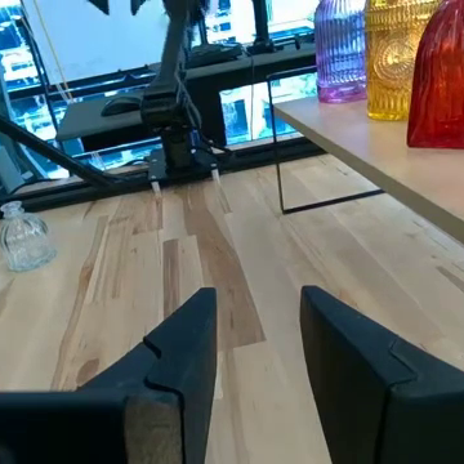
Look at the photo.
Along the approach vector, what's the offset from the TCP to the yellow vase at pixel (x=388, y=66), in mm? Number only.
275
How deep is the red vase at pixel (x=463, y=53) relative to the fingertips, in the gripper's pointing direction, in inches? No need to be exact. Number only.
7
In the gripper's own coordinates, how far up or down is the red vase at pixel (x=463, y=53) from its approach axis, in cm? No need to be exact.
up by 7
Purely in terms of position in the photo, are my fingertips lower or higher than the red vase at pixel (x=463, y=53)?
lower
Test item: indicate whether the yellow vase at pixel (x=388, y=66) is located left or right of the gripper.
right
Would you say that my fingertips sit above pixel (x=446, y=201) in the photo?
no
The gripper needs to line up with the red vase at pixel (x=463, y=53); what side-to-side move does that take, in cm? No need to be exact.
right by 13
